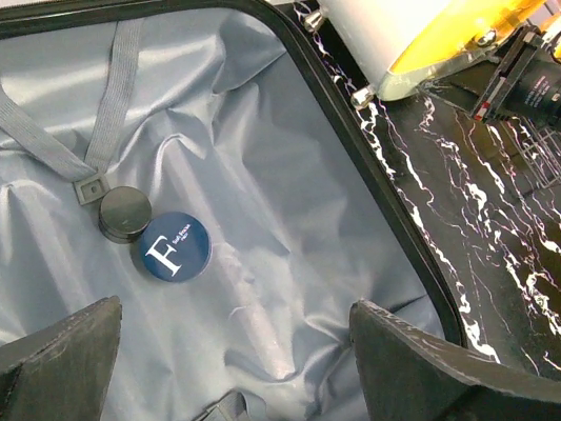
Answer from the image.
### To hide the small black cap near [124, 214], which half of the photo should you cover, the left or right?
left

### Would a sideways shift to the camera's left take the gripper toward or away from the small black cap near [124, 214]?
toward

